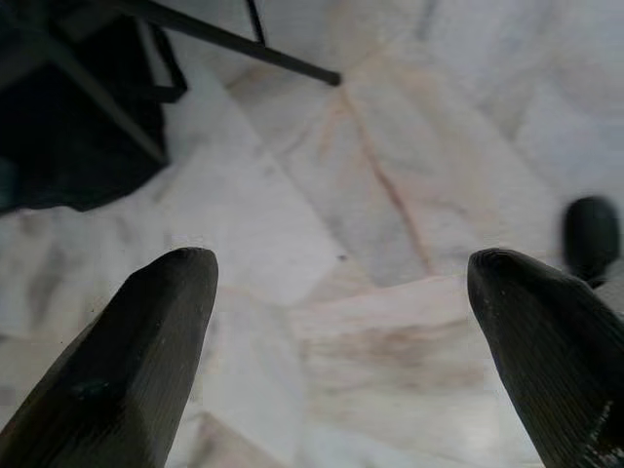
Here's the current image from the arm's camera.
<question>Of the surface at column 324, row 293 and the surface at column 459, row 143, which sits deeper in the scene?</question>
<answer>the surface at column 324, row 293</answer>
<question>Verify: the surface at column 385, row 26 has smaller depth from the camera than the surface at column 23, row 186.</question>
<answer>yes</answer>
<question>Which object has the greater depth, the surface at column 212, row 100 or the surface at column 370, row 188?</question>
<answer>the surface at column 212, row 100</answer>
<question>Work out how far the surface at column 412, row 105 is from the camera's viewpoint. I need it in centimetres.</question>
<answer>~65.6 centimetres</answer>
